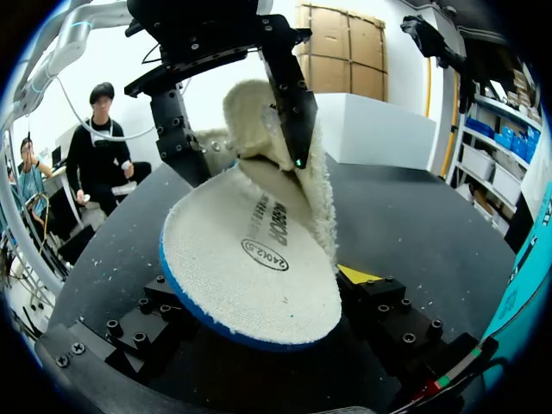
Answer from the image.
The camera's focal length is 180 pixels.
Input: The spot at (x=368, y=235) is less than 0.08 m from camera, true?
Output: no
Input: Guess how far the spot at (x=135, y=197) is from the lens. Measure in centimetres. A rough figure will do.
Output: The camera is 23 cm from the spot at (x=135, y=197).
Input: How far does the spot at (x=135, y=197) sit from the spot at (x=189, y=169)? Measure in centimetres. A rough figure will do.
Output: roughly 21 cm
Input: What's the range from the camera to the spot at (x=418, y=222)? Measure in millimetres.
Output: Somewhere near 181 mm.
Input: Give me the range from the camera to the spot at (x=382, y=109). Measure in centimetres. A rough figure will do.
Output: 28 cm, roughly.
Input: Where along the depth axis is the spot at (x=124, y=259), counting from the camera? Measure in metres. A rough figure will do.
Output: Looks like 0.13 m.
